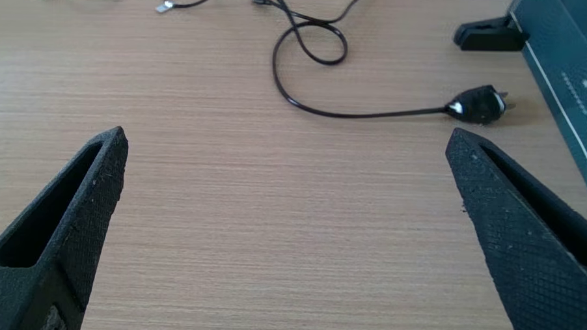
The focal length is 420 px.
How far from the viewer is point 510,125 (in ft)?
1.19

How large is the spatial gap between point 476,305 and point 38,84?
0.38 meters

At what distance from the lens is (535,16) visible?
395 mm

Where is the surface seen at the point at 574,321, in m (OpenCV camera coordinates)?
(0.049, 0.027, 0.078)

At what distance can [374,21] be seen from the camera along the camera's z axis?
1.397 feet

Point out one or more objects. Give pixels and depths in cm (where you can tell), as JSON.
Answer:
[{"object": "thin black cords", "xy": [291, 17]}, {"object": "flat black plug", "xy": [477, 104], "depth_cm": 35.0}]

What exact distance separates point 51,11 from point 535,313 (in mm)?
477

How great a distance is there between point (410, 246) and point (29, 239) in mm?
255

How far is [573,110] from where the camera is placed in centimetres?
35.0

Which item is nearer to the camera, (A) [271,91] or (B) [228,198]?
(B) [228,198]

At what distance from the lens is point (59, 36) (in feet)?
1.27

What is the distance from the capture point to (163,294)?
0.26m

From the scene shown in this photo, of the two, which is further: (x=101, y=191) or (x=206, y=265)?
(x=206, y=265)

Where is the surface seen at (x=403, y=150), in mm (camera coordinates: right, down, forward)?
(85, -12, 338)

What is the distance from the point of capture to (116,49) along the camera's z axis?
1.254 ft

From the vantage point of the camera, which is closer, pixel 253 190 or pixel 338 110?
pixel 253 190

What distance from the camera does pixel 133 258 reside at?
0.27 metres

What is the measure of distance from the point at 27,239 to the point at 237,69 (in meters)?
0.32
